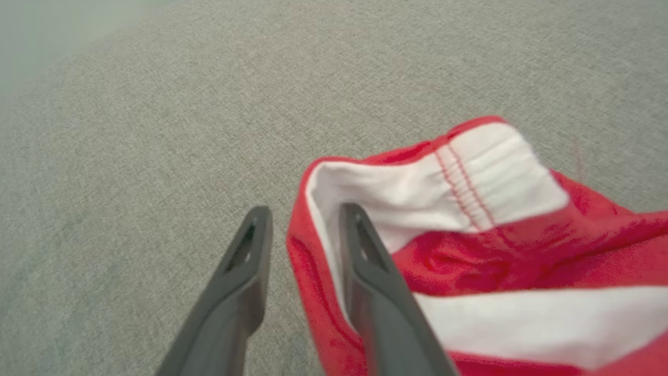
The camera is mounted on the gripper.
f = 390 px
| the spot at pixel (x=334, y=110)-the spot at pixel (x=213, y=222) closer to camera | the spot at pixel (x=213, y=222) |
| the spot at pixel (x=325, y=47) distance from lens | 27 centimeters |
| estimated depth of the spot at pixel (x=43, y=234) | 20 centimeters |
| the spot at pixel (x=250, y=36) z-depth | 29 centimeters |
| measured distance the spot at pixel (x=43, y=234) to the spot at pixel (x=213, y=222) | 11 centimeters |
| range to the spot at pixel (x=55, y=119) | 27 centimeters |
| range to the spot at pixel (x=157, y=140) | 23 centimeters |
